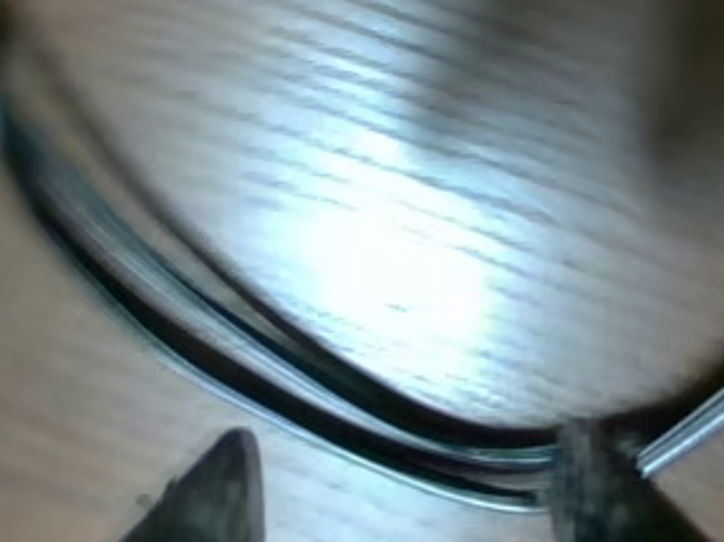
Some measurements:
<question>Does pixel column 107, row 187 fall at a range of less than 6.5 cm from the camera?</question>
<answer>no</answer>
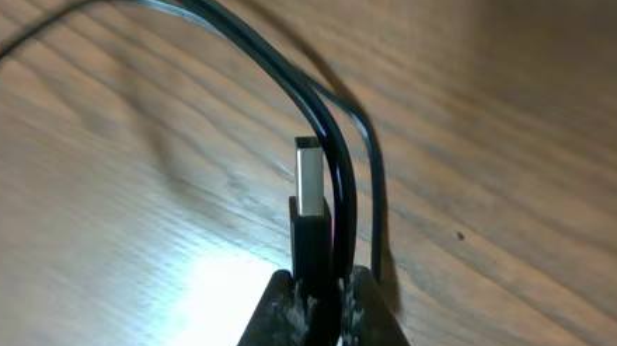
<question>Does pixel column 58, row 213 fall at a range of less than 60 cm from the camera?</question>
<answer>yes</answer>
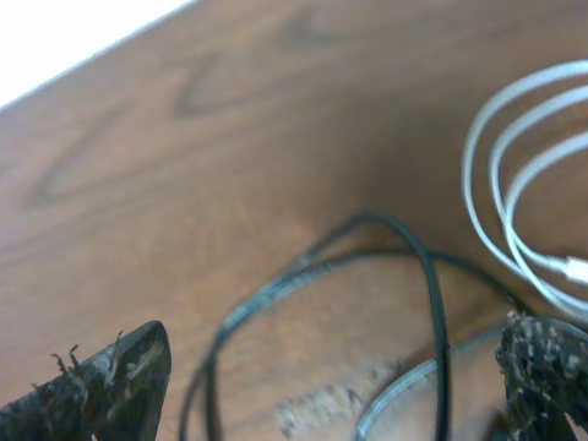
<question>Does pixel column 342, row 418 fall at a range of less than 9 cm from the camera?</question>
<answer>no</answer>
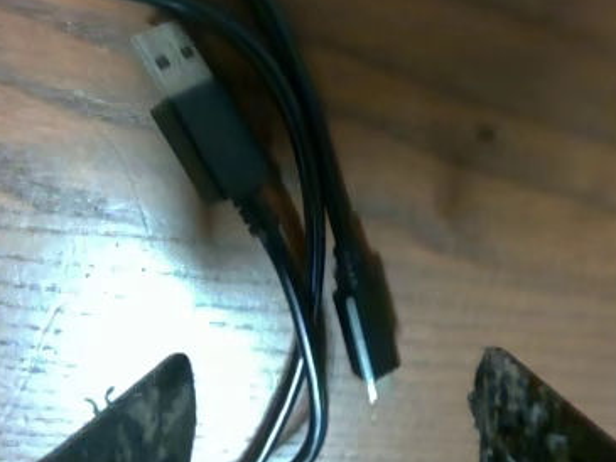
<question>Does pixel column 380, row 59 fall at a range of less than 7.8 cm from the camera?</question>
<answer>no</answer>
